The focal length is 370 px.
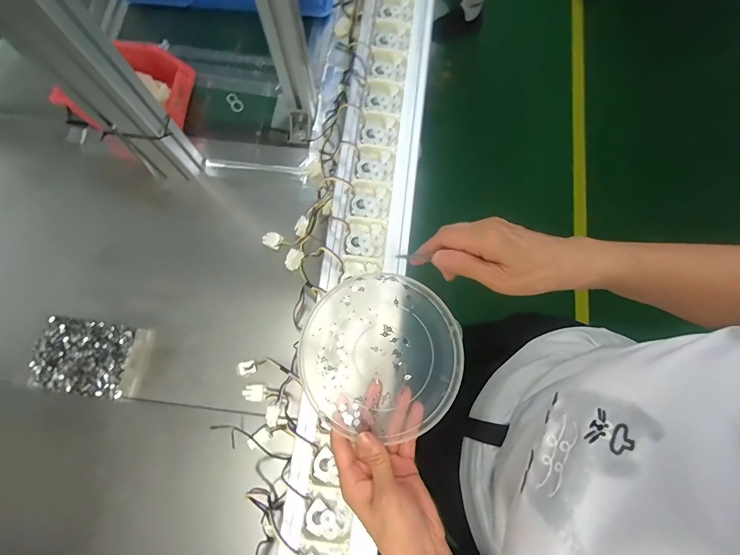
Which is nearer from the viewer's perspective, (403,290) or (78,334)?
(403,290)

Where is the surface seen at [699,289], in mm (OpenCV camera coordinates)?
(287, 10, 325)

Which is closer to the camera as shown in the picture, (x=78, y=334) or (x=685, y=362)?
(x=685, y=362)

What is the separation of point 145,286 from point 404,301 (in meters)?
0.794

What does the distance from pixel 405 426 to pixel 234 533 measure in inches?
17.47

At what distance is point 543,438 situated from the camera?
0.252 meters

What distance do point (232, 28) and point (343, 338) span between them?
732mm

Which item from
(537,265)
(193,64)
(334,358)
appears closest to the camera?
(537,265)

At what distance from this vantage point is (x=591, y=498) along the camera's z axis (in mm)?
206

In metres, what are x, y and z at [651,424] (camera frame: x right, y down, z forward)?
(0.155, 0.081, 0.205)

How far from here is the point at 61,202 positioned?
2.696 feet

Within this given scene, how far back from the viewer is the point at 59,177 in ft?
2.688

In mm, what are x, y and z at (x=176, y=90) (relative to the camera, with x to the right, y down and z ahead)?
(-327, -315, 628)

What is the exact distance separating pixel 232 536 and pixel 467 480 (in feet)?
1.363

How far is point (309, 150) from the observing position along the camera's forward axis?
25.56 inches

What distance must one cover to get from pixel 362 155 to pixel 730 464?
0.440 metres

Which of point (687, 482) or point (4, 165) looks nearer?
point (687, 482)

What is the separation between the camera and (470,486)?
435 millimetres

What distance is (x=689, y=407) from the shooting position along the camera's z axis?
0.196m

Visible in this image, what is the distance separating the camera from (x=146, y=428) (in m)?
0.569

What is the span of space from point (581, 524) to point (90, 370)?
63.2cm

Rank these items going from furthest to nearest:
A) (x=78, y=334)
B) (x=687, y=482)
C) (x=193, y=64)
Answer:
(x=193, y=64) > (x=78, y=334) > (x=687, y=482)

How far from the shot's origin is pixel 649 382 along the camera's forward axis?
0.718 ft
